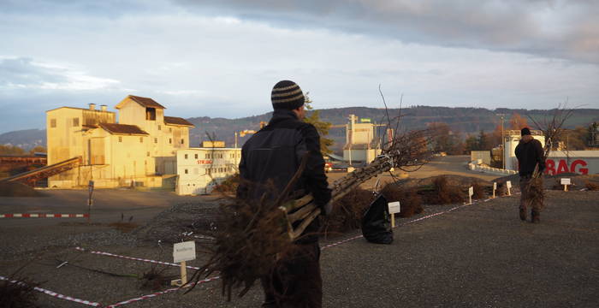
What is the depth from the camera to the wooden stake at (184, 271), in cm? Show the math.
Edges: (183, 261), (184, 284)
Real size across the line of sight: about 32.9 cm
Size in the image = sqrt((184 - 183)^2 + (284 - 261)^2) = 23 px
Focal length: about 420 px
Distance = focal length * real size / size in the image = 420 * 32.9 / 23 = 600.8 cm
